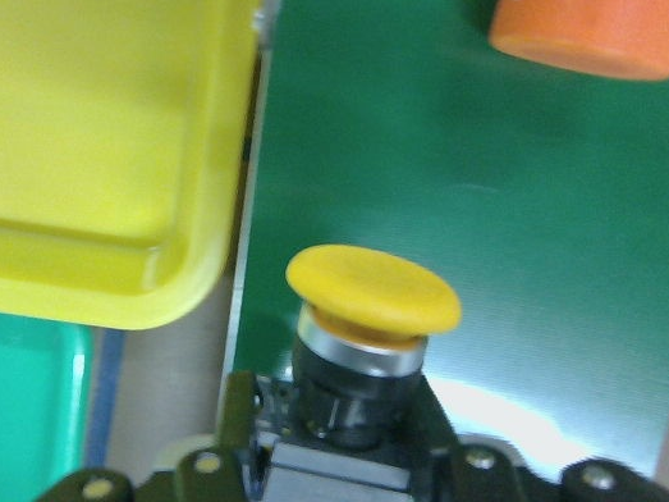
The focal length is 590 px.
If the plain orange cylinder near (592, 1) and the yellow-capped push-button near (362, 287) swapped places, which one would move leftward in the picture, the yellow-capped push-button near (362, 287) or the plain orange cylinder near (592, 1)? The plain orange cylinder
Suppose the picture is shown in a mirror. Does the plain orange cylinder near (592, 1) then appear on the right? No
